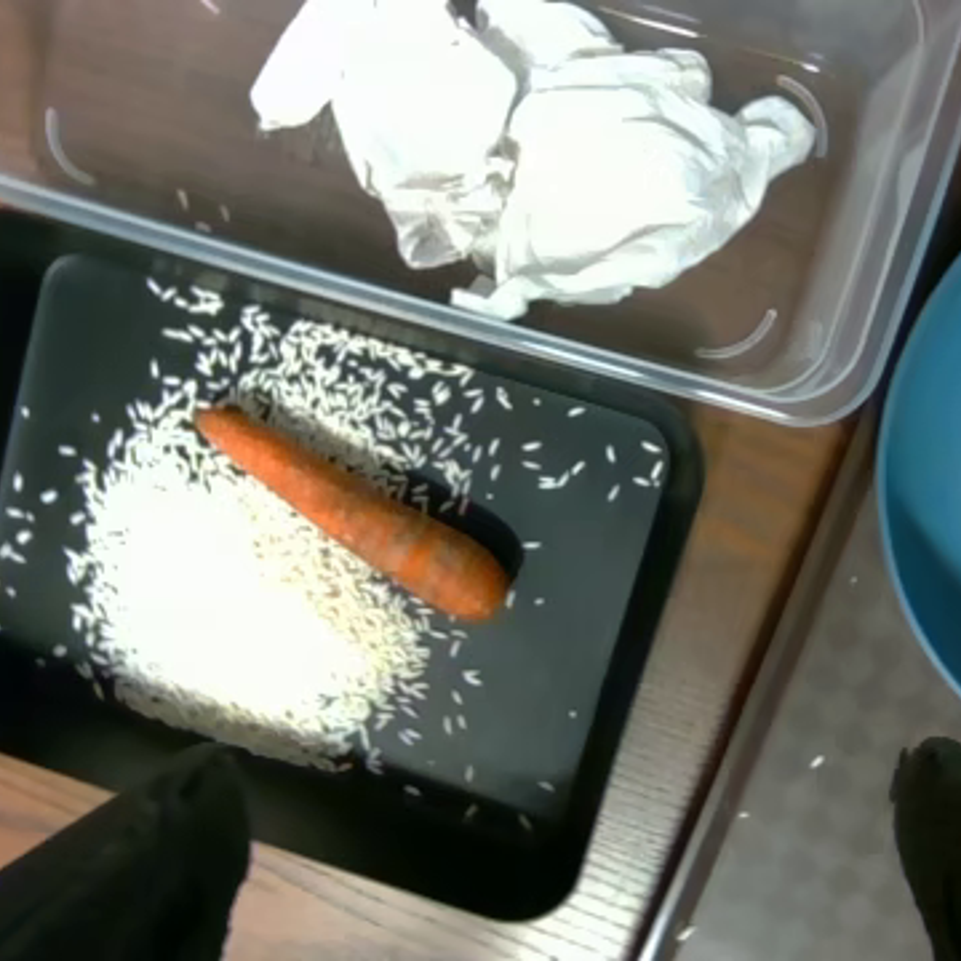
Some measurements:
* **the black tray at (4, 695) horizontal side vs hand:** left
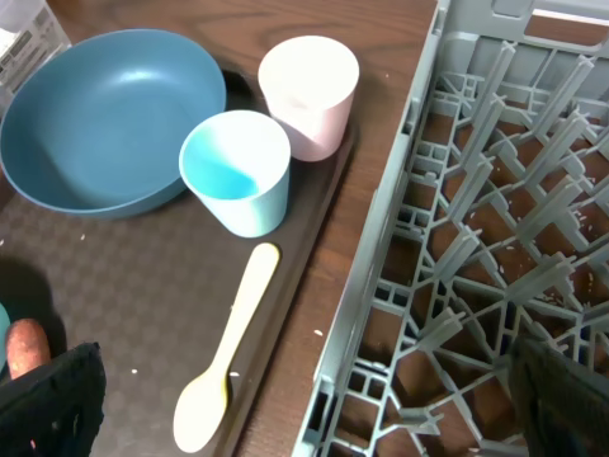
* **the small bowl at (105, 112) horizontal side vs hand:** left
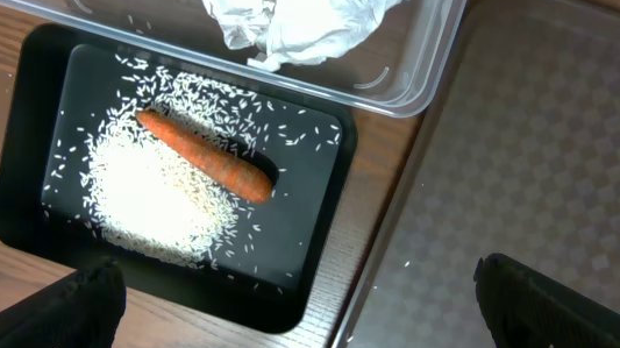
* **the carrot at (230, 171) horizontal side vs hand:** left
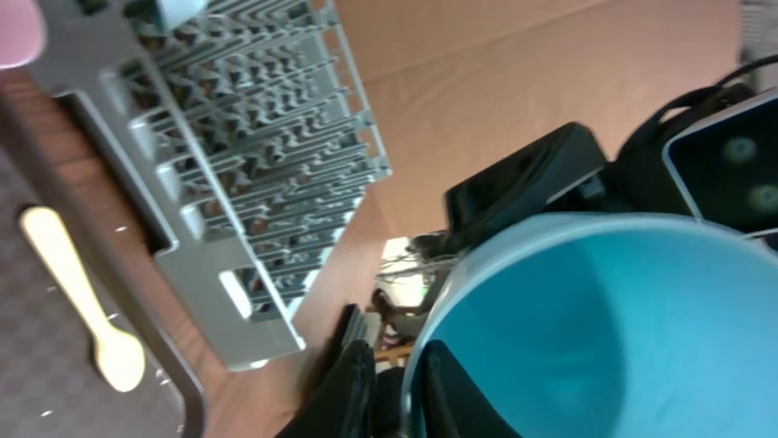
* **the spoon at (119, 358) horizontal side vs hand:** left
